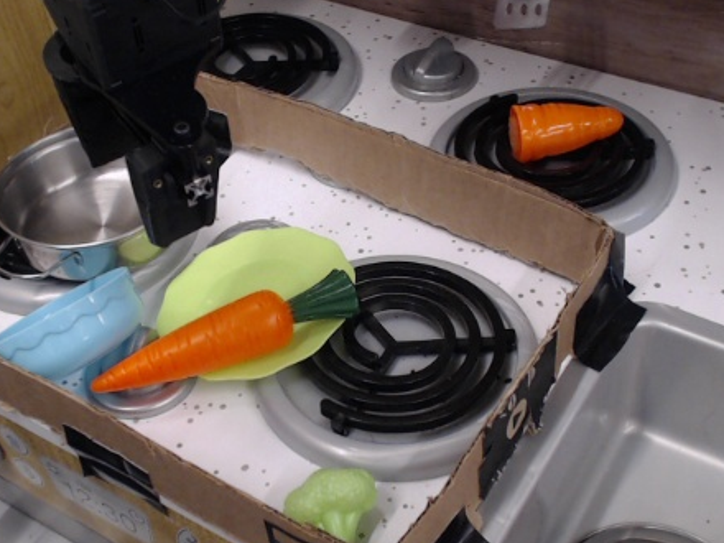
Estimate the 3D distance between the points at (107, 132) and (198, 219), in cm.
5.7
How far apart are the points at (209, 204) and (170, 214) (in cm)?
1.5
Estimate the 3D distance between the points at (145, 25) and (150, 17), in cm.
0.3
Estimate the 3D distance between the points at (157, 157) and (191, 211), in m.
0.040
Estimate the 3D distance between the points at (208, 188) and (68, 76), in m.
0.077
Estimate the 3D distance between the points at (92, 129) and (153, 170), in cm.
7.3
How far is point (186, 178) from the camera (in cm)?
33.7
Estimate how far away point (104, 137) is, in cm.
40.0
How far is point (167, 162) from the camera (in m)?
0.336
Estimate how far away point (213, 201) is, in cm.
36.9
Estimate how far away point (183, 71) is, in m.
0.342
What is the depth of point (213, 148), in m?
0.346
